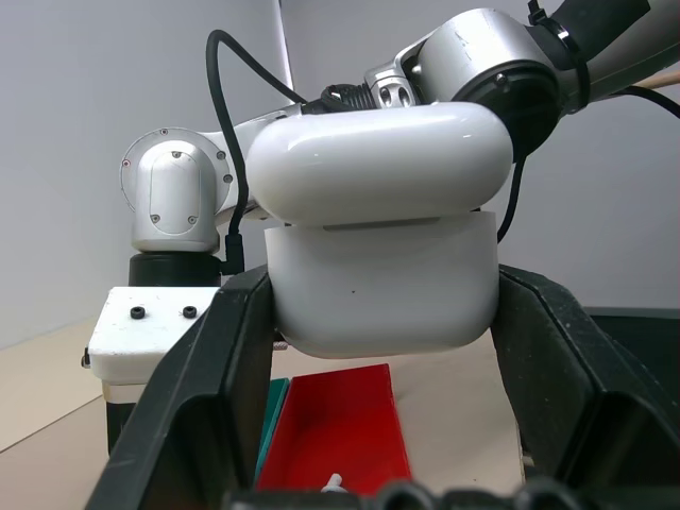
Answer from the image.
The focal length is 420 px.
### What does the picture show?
A gripper's black jaws hold a white, rounded case above a table with a red tray, with a robot arm behind it.

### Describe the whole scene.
A glossy white case with a partly open lid is held between two black gripper jaws in the foreground. Behind it are a silver and white robot arm with black cables and a pale table. A red tray sits on the table below, next to something green, against a plain grey wall.

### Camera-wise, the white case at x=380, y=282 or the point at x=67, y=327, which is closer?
the white case at x=380, y=282

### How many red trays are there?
One red tray

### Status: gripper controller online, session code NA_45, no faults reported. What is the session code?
NA_45

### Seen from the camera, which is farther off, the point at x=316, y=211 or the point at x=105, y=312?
the point at x=105, y=312

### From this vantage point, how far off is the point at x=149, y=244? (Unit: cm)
23.6 cm

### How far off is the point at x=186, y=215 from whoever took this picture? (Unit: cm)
24.3 cm

